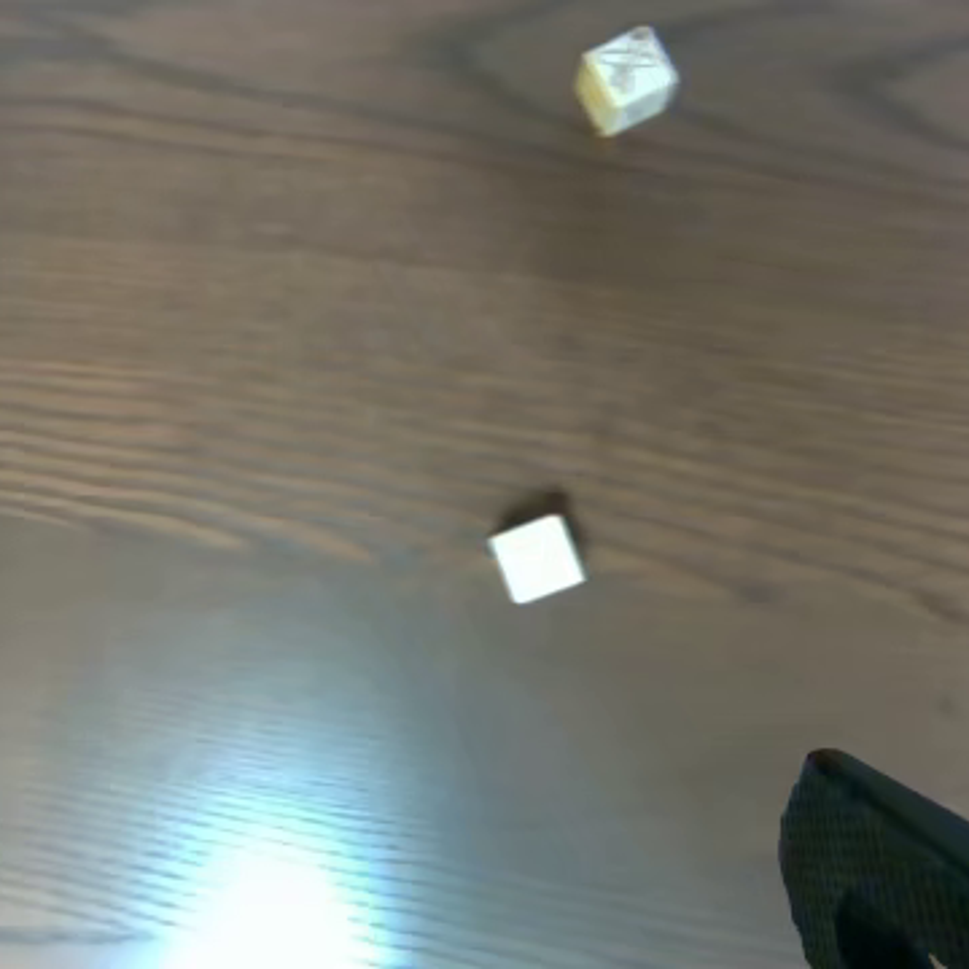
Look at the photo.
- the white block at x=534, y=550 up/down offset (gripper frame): down 11.6 cm
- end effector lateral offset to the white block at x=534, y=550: right 6.7 cm
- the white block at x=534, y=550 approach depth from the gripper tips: 25.1 cm
